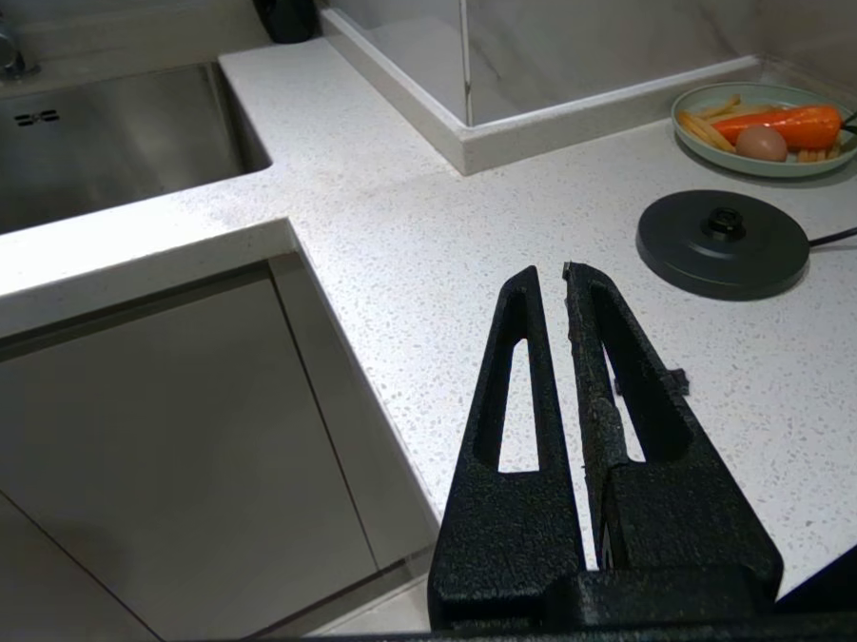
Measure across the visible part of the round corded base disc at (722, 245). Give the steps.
Actual size: about 13.7 cm
Opposite edges: (636, 234), (809, 257)
Size in pixels = sqrt((809 - 636)^2 + (257 - 234)^2) = 175 px
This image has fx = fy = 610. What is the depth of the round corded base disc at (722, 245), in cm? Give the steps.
Distance = focal length * actual size / size in pixels = 610 * 13.7 / 175 = 47.8 cm
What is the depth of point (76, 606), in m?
0.759
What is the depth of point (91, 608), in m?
0.774
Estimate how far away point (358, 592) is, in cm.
107.8
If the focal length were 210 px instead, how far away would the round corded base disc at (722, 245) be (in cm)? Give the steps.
Distance = focal length * actual size / size in pixels = 210 * 13.7 / 175 = 16.4 cm
